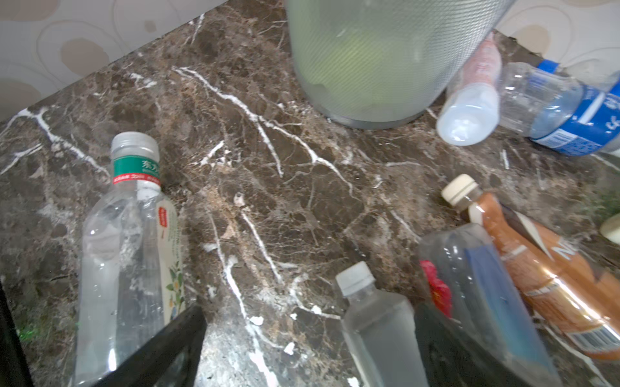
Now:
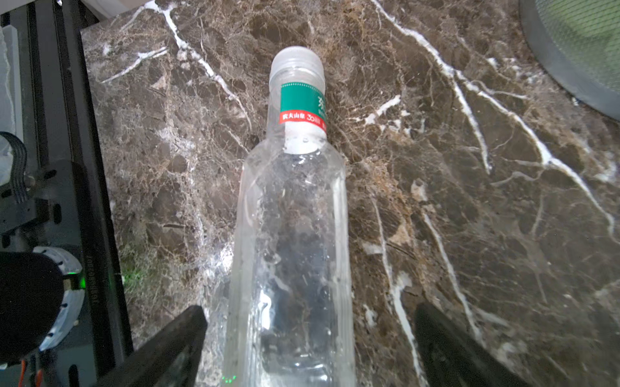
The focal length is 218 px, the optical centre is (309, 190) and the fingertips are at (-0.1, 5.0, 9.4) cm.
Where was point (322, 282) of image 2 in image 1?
[150, 281]
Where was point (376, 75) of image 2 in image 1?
[206, 130]
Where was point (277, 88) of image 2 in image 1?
[113, 162]
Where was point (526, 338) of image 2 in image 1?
[307, 270]
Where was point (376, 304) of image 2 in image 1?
[215, 282]
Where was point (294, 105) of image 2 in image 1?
[122, 171]
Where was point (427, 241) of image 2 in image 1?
[246, 231]
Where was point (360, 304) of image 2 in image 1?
[204, 286]
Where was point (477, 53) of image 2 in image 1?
[271, 102]
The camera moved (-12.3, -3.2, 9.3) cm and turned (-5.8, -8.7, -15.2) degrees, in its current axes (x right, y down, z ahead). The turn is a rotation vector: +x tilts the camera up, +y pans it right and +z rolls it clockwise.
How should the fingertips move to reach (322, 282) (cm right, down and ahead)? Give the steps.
In image 1: (150, 281)
Lens distortion: small
With the camera's turn undone = (150, 281) rotated by (5.8, 8.7, 15.2) degrees = (186, 214)
Shift in x = 186 - 322 = -136 px
Pixels from centre = 186 - 309 = -123 px
Depth = (focal length * move right - pixels from centre * move ahead) / shift = (218 * (-12.3) - (-123) * 9.3) / (-136) = (-2681.4 - (-1143.9)) / (-136) = -1537.5 / (-136) = 11.3 cm
Right of the camera ≈ 0.7 cm
Down from the camera ≈ 4.5 cm
Offset = (right, down, depth) - fingertips = (0.7, 4.5, 11.3) - (-0.1, 5.0, 9.4) = (0.8, -0.5, 1.9) cm
Is that point where the fingertips would close? no
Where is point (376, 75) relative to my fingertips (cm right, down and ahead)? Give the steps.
In image 1: (206, 130)
Lens distortion: small
With the camera's turn undone = (206, 130) rotated by (5.8, 8.7, 15.2) degrees = (262, 89)
Shift in x = 262 - 376 = -114 px
Pixels from centre = 262 - 309 = -47 px
Depth = (focal length * move right - pixels from centre * move ahead) / shift = (218 * (-12.3) - (-47) * 9.3) / (-114) = (-2681.4 - (-437.1)) / (-114) = -2244.3 / (-114) = 19.7 cm
Right of the camera ≈ 6.0 cm
Down from the camera ≈ -9.8 cm
Offset = (right, down, depth) - fingertips = (6.0, -9.8, 19.7) - (-0.1, 5.0, 9.4) = (6.1, -14.8, 10.3) cm
Is that point where the fingertips would close? no
